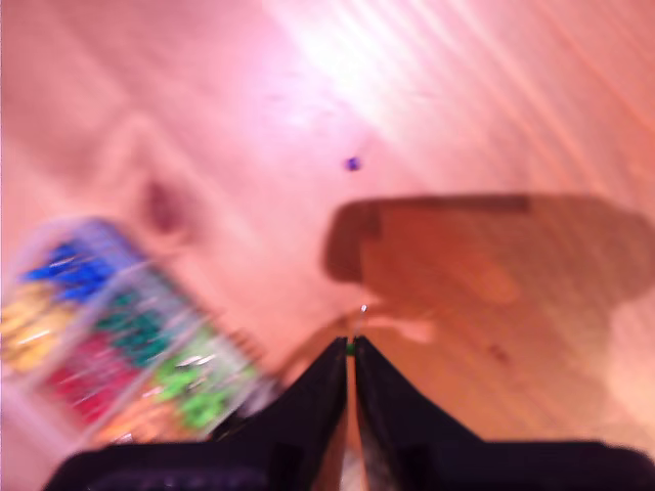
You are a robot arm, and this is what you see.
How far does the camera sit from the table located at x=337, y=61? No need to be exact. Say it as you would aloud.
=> One hundred twenty-four millimetres
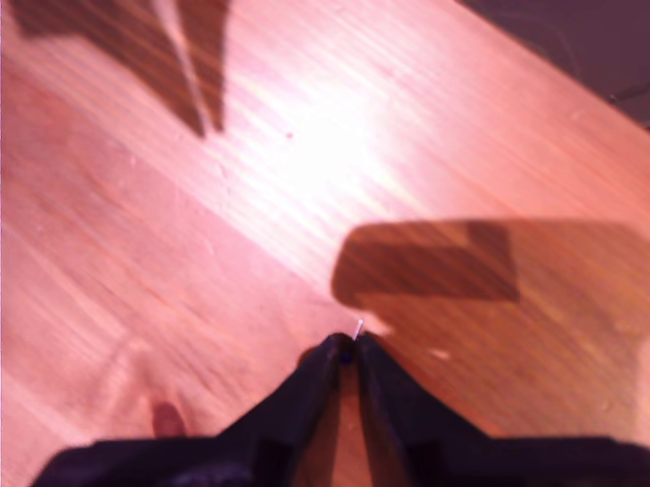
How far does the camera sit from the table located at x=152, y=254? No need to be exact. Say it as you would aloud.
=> One hundred thirty-eight millimetres
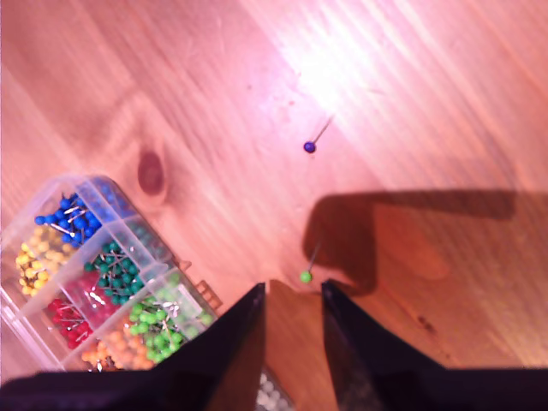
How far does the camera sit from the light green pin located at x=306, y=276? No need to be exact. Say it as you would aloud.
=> One hundred thirty-three millimetres
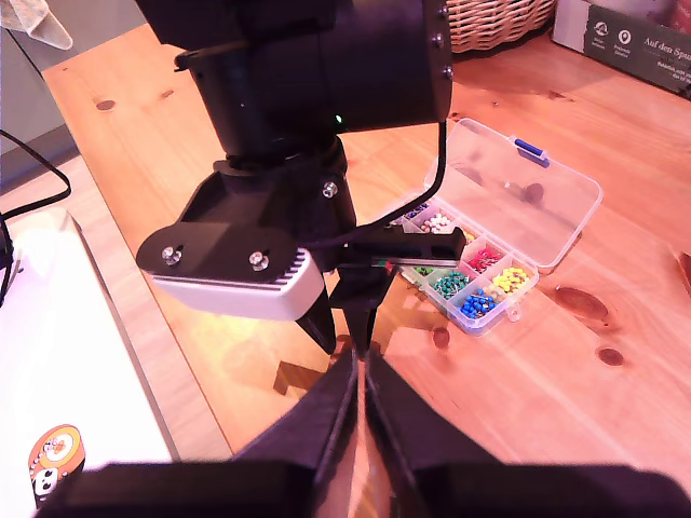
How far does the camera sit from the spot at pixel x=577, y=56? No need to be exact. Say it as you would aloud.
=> Four hundred ninety-five millimetres
